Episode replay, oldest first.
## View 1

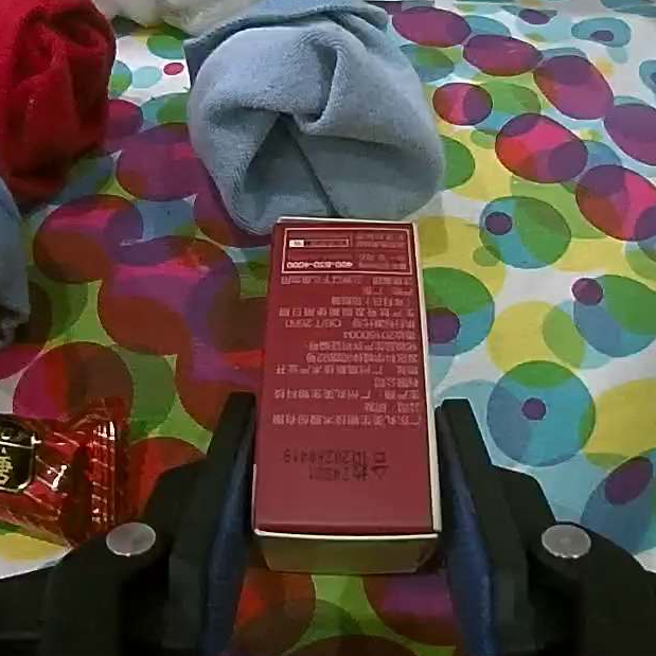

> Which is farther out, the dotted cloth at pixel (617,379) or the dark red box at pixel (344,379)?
the dotted cloth
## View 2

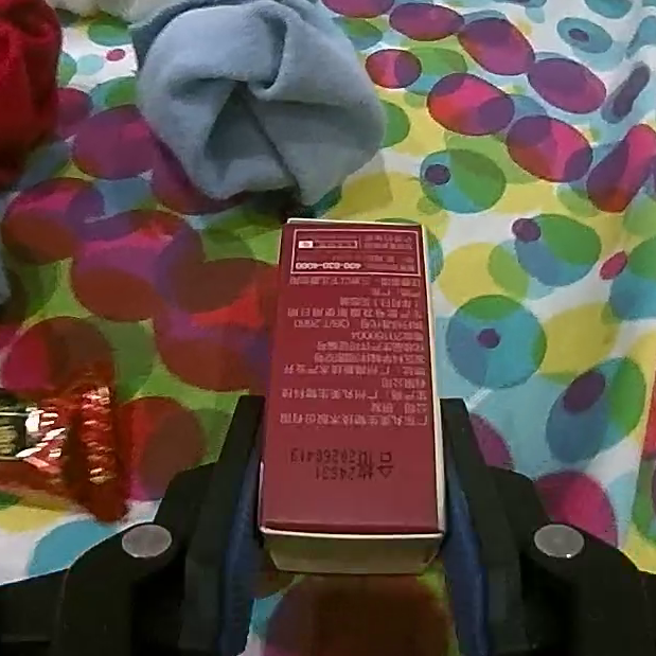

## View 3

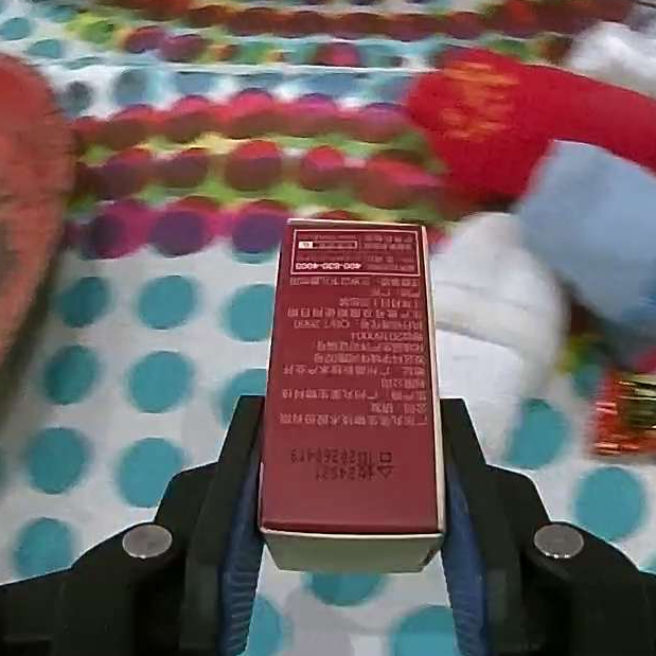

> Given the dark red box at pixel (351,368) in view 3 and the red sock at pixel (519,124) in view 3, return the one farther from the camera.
the red sock
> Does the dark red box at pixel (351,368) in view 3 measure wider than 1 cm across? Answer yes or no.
yes
